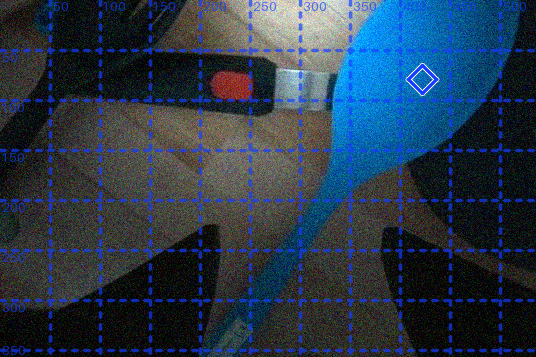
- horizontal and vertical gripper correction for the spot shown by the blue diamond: 51 mm to the right, 43 mm up
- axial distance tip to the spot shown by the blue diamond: 54 mm
